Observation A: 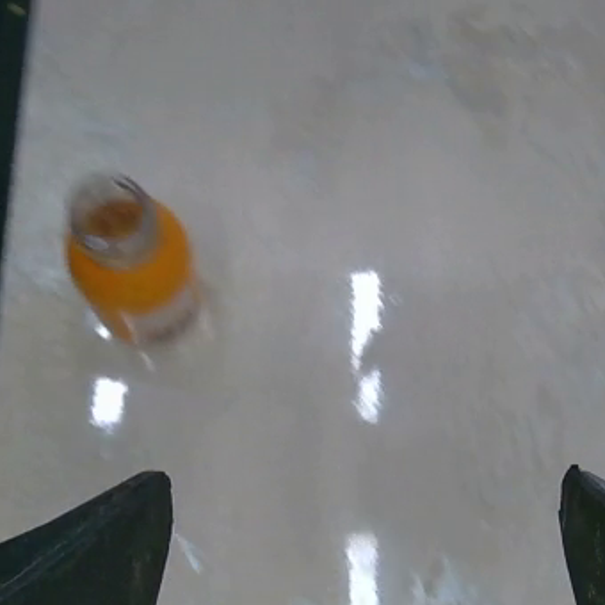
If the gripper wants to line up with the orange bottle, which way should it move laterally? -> Left
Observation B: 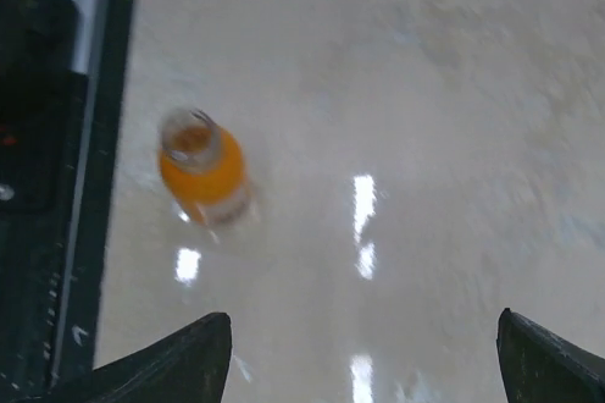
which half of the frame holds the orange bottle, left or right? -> Left
